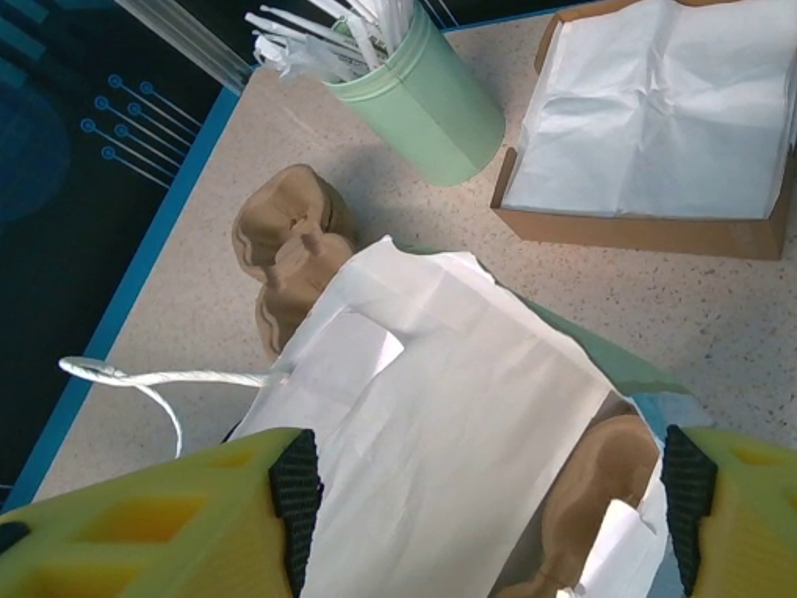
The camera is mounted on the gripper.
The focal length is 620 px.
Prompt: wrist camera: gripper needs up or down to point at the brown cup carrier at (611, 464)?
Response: down

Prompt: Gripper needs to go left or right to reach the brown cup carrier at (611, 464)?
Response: right

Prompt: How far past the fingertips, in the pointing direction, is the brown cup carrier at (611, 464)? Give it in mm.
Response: 189 mm

